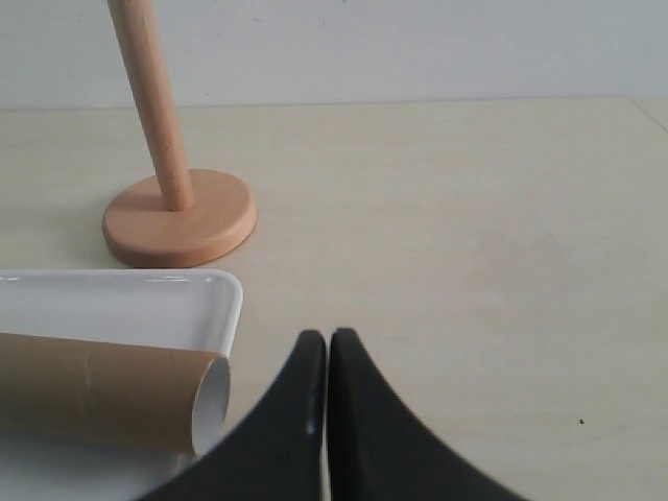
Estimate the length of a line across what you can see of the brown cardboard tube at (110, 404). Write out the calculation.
Physical span: about 4.7 cm
Opposite edges: (107, 443), (116, 345)
Span in the image = sqrt((116 - 107)^2 + (443 - 345)^2) = 98 px
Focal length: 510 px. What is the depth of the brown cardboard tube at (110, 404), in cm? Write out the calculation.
Distance = focal length * physical span / span in the image = 510 * 4.7 / 98 = 24.5 cm
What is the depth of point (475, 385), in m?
0.30
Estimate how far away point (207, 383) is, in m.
0.26
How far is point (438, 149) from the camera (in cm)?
54.7
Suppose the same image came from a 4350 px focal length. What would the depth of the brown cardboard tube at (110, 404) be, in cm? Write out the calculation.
Distance = focal length * physical span / span in the image = 4350 * 4.7 / 98 = 208.6 cm
